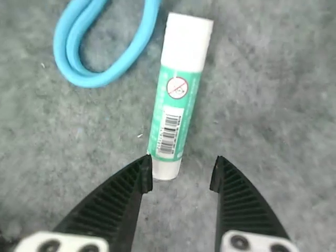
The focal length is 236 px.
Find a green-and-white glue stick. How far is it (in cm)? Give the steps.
Pixel: (179, 89)
Opposite edges: (159, 178), (191, 16)
Span in pixels = √((191 - 159)² + (178 - 16)²) = 165 px
Physical span ≈ 8.4 cm
Depth = focal length × physical span / span in pixels = 236 × 8.4 / 165 = 12.0 cm
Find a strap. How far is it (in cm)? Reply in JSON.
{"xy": [99, 80], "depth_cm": 12.1}
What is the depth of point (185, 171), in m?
0.15
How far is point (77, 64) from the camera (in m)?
0.12
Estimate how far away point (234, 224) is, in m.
0.08
